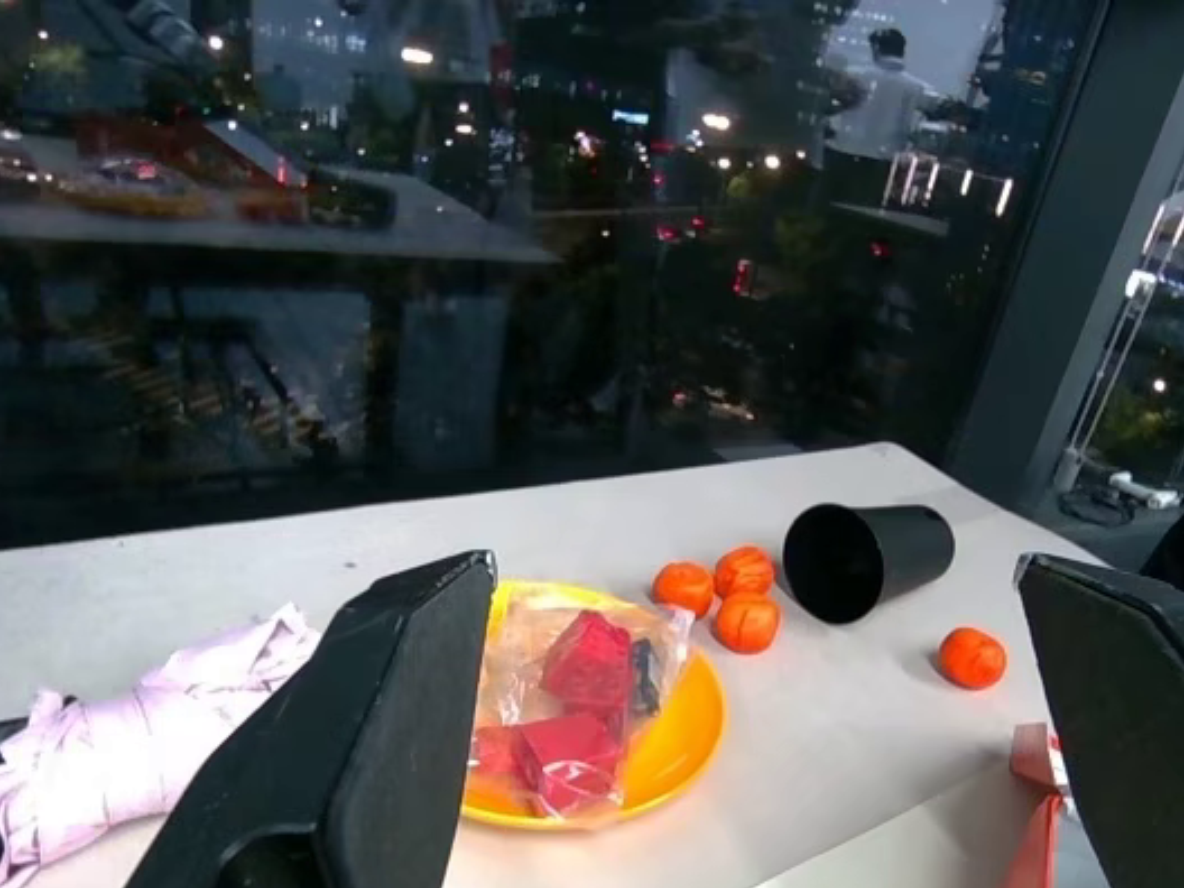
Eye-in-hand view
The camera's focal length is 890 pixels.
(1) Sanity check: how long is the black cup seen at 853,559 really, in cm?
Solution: roughly 12.1 cm
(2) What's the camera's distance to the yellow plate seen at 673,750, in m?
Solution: roughly 0.456 m
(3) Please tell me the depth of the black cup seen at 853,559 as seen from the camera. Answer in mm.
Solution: roughly 658 mm
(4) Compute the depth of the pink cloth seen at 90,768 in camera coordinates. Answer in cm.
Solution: roughly 33.9 cm
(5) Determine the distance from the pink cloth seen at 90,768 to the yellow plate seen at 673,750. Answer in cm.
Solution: roughly 25.3 cm
